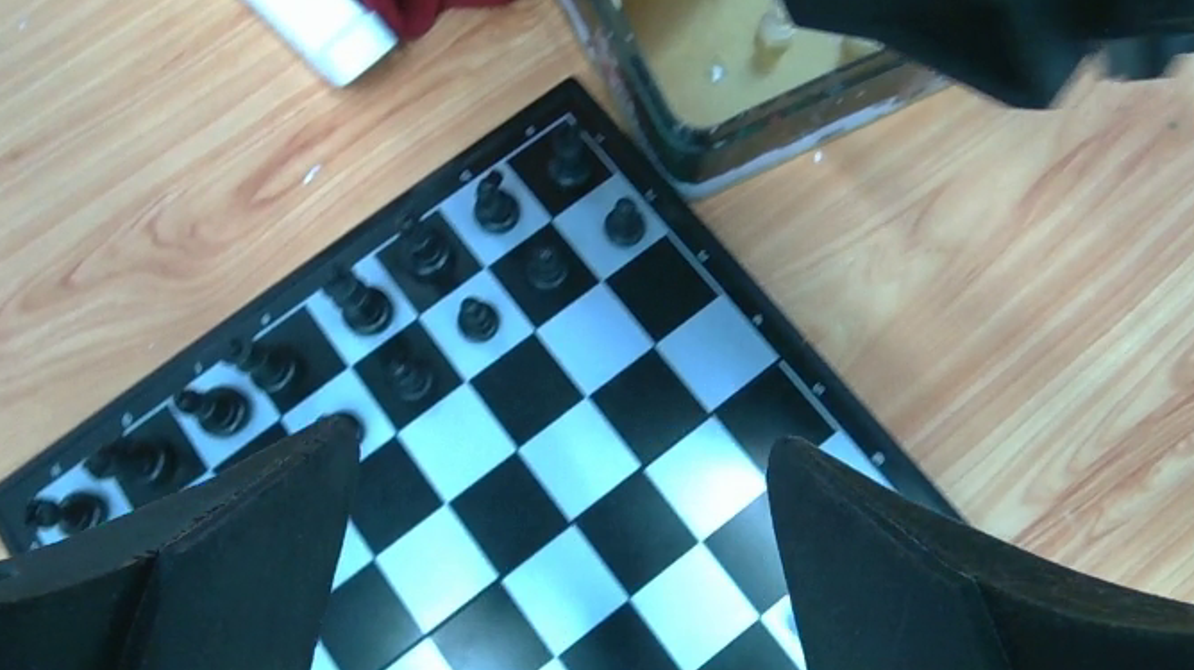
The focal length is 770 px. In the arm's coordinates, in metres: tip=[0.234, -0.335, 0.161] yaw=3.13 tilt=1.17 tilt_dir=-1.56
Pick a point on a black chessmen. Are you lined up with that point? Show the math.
Black chessmen: at (218, 406)
Going straight down, the gripper lands at: (582, 508)
Error right in the picture: about -0.130 m
Error up in the picture: about 0.032 m
Picture right, in the arm's axes = (cos(yaw), sin(yaw)) = (cos(3.13), sin(3.13)) = (-1.000, 0.012)
Picture up, in the arm's axes = (-sin(yaw), cos(yaw)) = (-0.012, -1.000)
Move = error right * picture right + error up * picture up = -0.130 * (-1.000, 0.012) + 0.032 * (-0.012, -1.000) = (0.130, -0.034) m
Goal = tip + move = (0.234, -0.335) + (0.130, -0.034) = (0.364, -0.369) m
Distance to move = sqrt(0.130^2 + (-0.034)^2) = 0.134 m
Lined up (within 0.02 m)? 0.134 >= 0.02, so no
